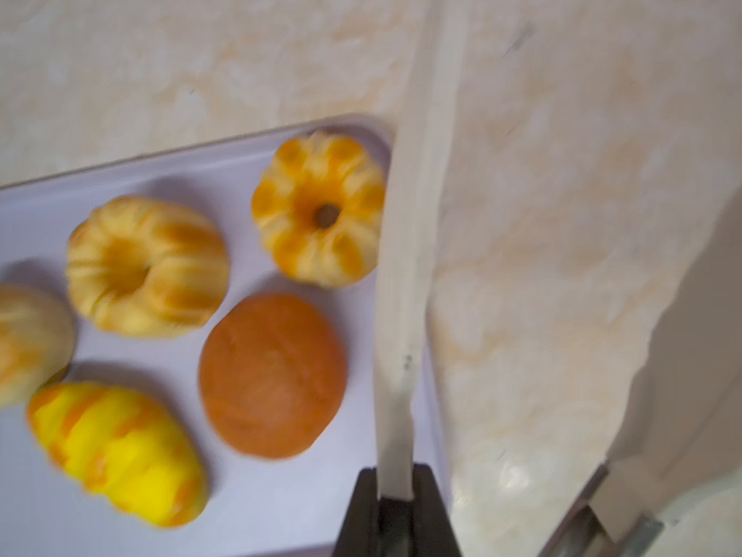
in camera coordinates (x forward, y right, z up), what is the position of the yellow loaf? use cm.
(22.2, -16.6, -8.7)
